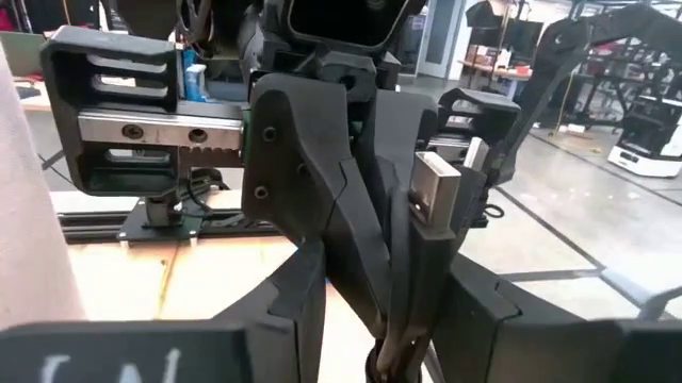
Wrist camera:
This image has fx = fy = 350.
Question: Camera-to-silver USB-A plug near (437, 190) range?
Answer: Along the camera's viewing axis, the silver USB-A plug near (437, 190) is 0.08 m out.

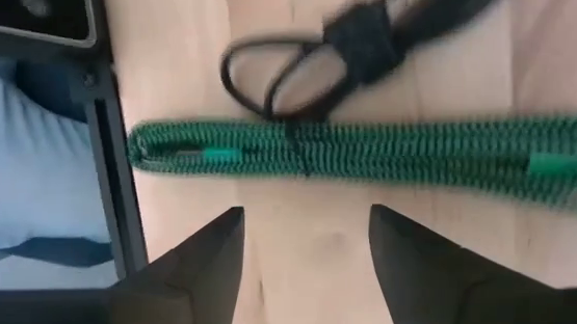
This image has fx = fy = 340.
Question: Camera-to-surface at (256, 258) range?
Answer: Along the camera's viewing axis, the surface at (256, 258) is 0.14 m out.

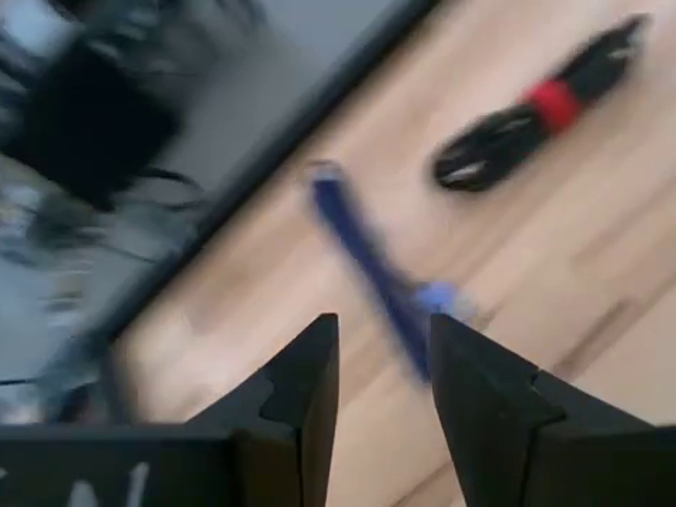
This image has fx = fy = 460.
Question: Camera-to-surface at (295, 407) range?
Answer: Along the camera's viewing axis, the surface at (295, 407) is 0.06 m out.

